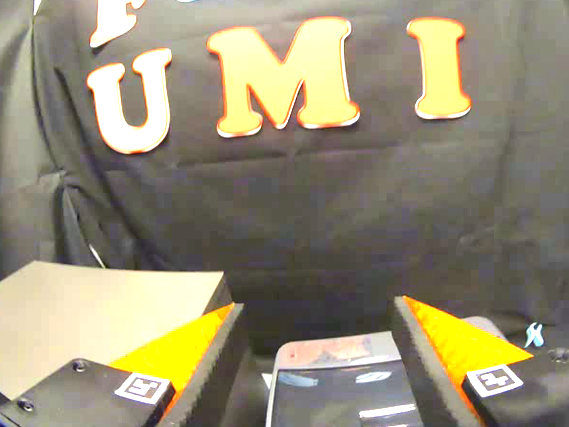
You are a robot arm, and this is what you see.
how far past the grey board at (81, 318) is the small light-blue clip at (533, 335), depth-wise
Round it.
Close to 56 centimeters.
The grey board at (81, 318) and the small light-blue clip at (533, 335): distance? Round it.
Around 140 centimeters.
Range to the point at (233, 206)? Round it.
The point at (233, 206) sits about 89 centimeters away.
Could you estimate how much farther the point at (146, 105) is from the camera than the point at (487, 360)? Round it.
My estimate is 74 centimeters.
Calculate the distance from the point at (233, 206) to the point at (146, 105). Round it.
Straight line: 44 centimeters.
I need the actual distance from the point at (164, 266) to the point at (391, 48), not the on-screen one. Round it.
Roughly 109 centimeters.
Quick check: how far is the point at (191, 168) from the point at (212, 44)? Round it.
Around 41 centimeters.
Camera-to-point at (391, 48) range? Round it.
Looks like 67 centimeters.
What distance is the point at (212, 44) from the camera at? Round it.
73 centimeters.
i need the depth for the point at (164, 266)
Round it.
109 centimeters from the camera.
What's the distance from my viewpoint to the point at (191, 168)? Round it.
It's 87 centimeters away.
